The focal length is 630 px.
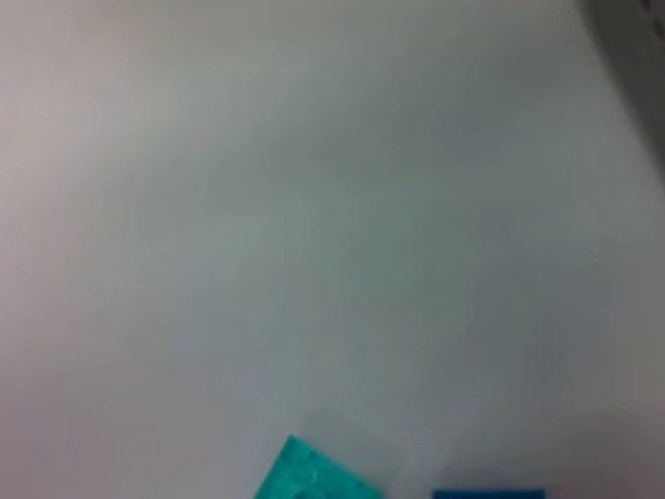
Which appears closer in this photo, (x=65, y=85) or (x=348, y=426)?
(x=348, y=426)

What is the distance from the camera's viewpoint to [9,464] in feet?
0.649

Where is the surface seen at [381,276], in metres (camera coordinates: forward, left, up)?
(0.211, -0.014, -0.007)

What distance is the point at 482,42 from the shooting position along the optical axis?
236 mm

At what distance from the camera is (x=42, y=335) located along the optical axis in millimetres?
210

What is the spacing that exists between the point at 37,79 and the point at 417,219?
0.498 ft

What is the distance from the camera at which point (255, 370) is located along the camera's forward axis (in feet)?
0.667

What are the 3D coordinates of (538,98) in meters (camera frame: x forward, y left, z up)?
(0.228, -0.072, 0.056)

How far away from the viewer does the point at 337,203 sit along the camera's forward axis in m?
0.219

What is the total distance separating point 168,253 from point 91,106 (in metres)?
0.066

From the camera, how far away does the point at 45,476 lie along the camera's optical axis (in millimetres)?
196

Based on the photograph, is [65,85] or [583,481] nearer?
[583,481]

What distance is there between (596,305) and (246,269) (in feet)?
0.378

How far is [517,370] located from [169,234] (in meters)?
0.124

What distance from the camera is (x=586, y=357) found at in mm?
200

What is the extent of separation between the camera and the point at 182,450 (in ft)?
0.646

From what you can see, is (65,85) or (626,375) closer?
(626,375)

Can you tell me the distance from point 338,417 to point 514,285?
7.2 centimetres

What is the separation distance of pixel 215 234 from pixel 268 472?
0.263 feet

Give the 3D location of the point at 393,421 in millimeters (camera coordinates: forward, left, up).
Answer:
(197, -17, -52)

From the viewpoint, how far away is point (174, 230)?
219 mm
